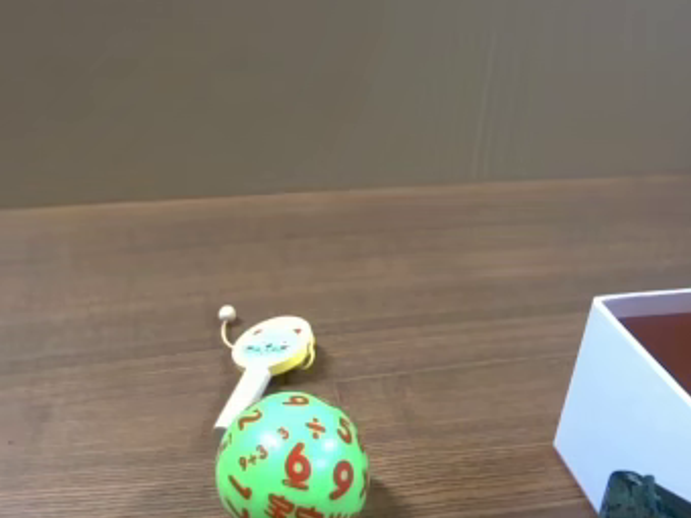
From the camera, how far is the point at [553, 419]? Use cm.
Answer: Roughly 37.1 cm from the viewpoint.
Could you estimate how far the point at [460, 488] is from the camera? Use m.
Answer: Roughly 0.324 m from the viewpoint.
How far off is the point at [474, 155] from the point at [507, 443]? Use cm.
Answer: It's about 36.6 cm.
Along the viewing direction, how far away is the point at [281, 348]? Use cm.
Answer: Roughly 38.5 cm from the viewpoint.
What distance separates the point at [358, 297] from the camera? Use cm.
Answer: It's about 47.4 cm away.
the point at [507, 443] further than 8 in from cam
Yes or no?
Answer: yes
